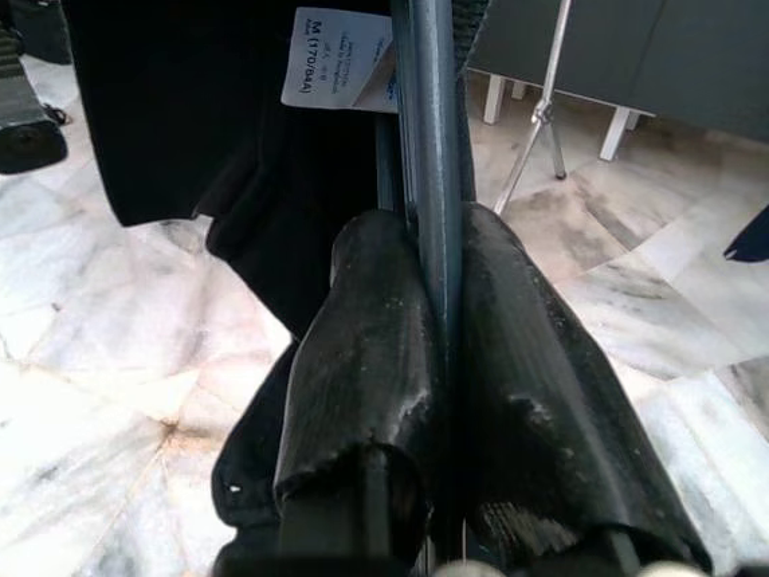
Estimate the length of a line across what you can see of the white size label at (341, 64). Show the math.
Physical size ≈ 2.1 cm
Edges: (339, 109), (345, 11)
Size in the image = √((345 - 339)² + (109 - 11)²) = 98 px
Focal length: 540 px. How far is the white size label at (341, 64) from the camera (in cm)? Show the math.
Depth = focal length × physical size / size in the image = 540 × 2.1 / 98 = 11.6 cm
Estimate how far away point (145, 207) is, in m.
0.174
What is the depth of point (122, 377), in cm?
106.5
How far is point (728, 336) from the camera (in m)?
1.125
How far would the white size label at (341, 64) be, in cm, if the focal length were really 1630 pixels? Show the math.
Depth = focal length × physical size / size in the image = 1630 × 2.1 / 98 = 34.9 cm
